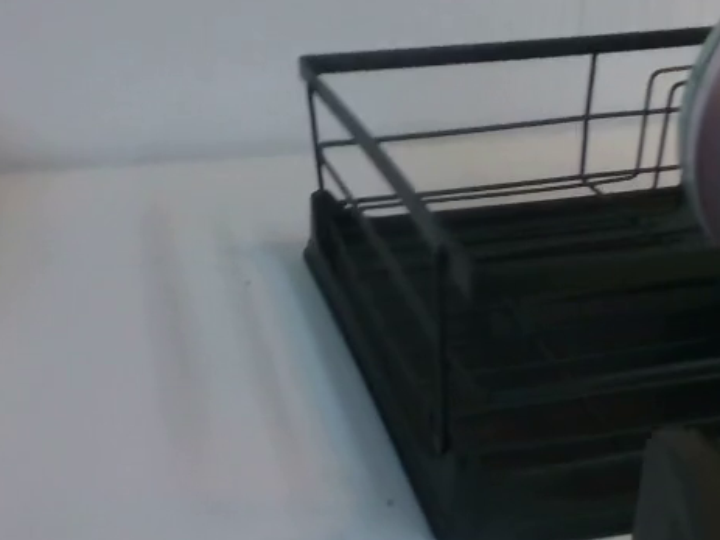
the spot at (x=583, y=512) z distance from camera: 39.7cm
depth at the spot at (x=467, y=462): 39.0cm
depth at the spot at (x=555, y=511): 39.5cm
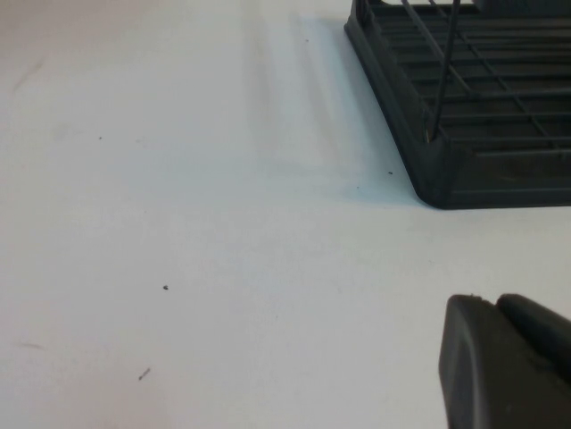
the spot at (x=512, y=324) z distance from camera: 9.9cm
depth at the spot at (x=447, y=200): 33.1cm
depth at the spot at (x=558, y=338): 9.2cm
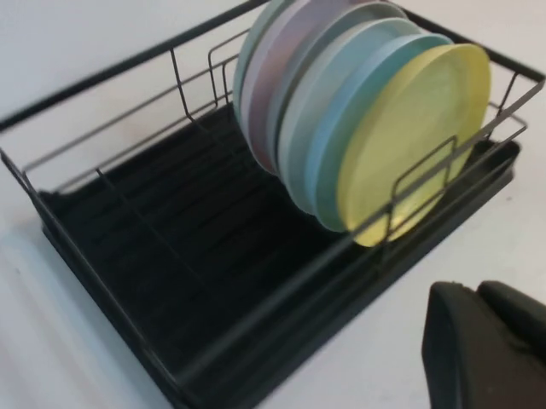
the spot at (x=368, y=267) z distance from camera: 41.3cm
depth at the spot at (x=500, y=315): 9.8cm
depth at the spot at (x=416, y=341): 39.8cm
